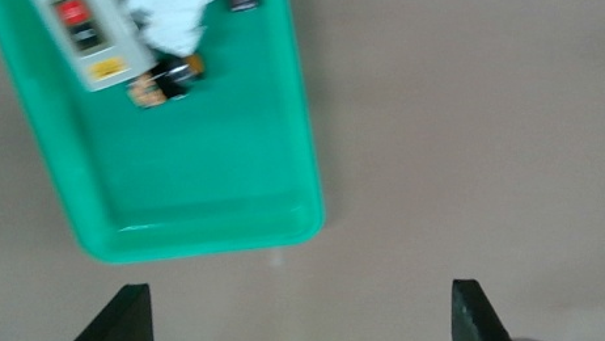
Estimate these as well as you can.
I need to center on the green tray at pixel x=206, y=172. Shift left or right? left
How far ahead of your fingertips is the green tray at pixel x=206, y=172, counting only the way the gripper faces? about 374 millimetres
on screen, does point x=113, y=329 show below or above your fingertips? below
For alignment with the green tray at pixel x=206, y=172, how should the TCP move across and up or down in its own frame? 130 millimetres left and 49 millimetres down
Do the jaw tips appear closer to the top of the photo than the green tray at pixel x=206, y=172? no
